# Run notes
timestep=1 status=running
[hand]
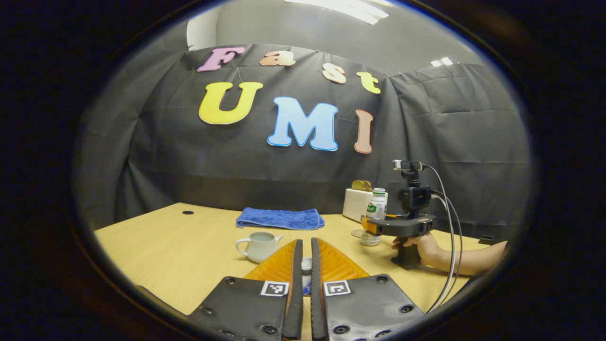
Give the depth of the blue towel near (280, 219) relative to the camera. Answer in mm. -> 586 millimeters
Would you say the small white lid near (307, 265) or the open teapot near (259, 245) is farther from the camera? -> the open teapot
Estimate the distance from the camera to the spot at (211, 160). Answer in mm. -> 677 millimeters
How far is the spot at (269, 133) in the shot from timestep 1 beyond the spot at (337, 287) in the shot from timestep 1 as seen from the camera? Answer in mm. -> 684 millimeters
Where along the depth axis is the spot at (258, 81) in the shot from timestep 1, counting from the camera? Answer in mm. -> 739 millimeters
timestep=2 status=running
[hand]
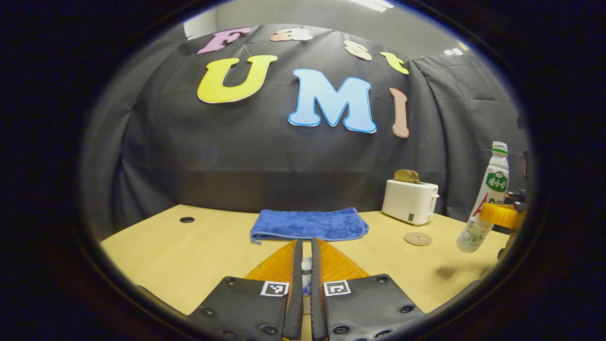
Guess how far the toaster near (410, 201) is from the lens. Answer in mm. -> 464 millimeters
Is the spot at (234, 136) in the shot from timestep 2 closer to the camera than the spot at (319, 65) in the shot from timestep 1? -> yes
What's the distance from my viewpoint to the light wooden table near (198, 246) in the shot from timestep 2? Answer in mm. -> 276 millimeters
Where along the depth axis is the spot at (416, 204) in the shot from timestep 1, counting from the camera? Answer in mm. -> 278 millimeters
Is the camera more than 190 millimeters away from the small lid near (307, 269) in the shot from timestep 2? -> no
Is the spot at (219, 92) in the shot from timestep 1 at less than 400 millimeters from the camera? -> no
